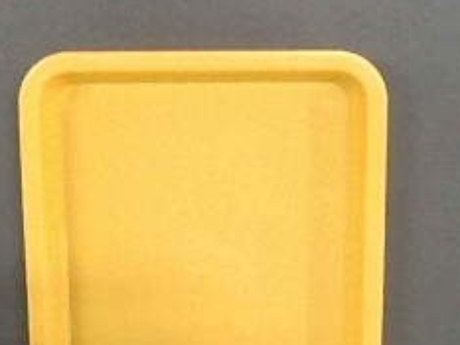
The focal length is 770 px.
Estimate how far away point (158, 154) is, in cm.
58.4
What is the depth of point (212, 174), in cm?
58.4
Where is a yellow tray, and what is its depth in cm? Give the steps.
Location: (206, 186)
Endpoints: (26, 268), (382, 268)
Apparent span = 382 - 26 = 356 px
Actual span ~ 26.5 cm
Distance from the camera = focal length * actual span / apparent span = 770 * 26.5 / 356 = 57.3 cm
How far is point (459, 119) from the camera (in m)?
0.574
